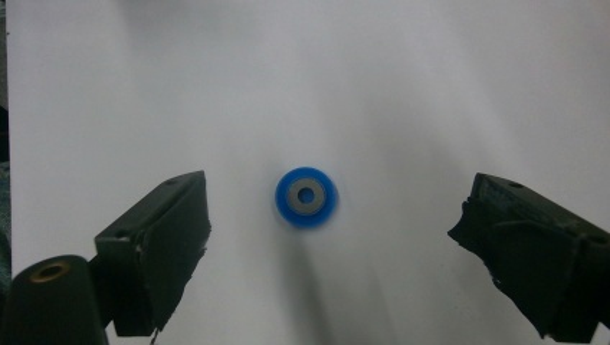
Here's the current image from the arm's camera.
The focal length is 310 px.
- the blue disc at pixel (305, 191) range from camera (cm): 15.2
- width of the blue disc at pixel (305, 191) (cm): 3.0
